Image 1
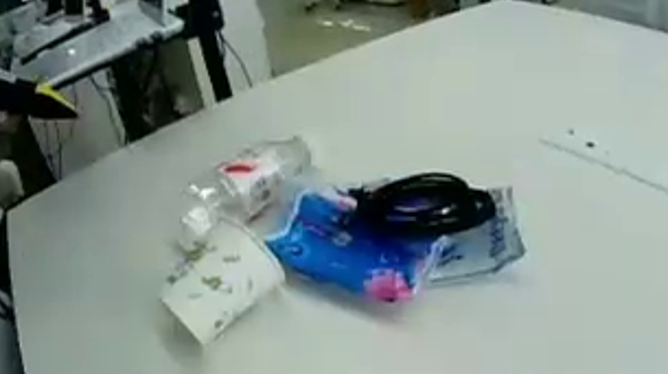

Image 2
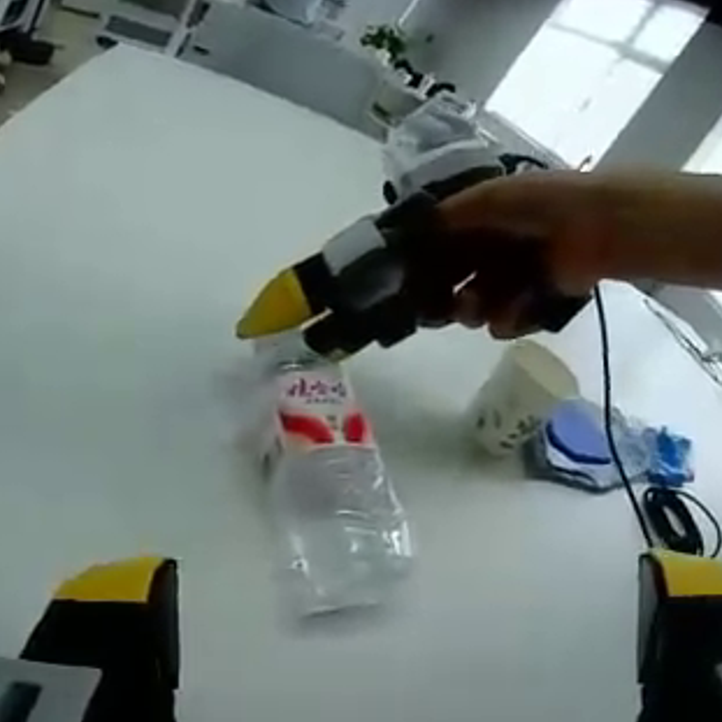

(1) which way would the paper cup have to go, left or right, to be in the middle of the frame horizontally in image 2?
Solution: Left.
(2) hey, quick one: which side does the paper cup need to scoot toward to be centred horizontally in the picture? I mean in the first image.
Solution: Right.
